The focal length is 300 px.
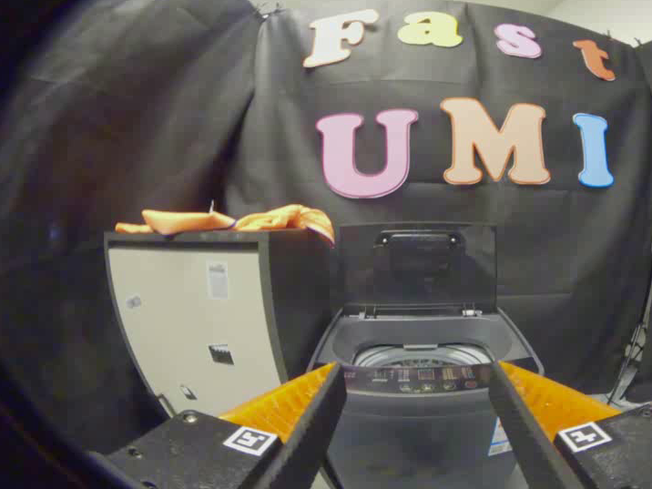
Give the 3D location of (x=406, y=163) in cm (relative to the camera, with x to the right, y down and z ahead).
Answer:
(21.6, -26.4, 79.2)

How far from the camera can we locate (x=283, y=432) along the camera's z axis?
0.274 ft

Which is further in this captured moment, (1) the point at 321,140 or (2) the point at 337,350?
(1) the point at 321,140

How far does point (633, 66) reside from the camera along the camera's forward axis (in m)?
0.484

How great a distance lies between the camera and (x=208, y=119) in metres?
0.805

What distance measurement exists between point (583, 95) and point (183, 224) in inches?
46.28

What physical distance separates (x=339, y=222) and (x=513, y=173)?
0.534m

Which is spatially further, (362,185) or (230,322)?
(362,185)

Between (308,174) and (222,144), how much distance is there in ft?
1.035

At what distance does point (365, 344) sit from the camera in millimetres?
604

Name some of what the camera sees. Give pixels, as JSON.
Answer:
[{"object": "crumpled orange cloth", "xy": [235, 220]}]

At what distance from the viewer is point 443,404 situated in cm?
30.5

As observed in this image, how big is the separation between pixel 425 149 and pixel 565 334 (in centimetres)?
82.6

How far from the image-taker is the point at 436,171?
76.8 cm

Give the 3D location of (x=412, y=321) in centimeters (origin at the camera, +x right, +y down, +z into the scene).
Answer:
(17.2, 18.7, 58.5)

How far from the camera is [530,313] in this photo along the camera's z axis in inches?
28.61

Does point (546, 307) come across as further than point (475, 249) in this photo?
Yes

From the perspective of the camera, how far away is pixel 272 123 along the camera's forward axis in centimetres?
91.0
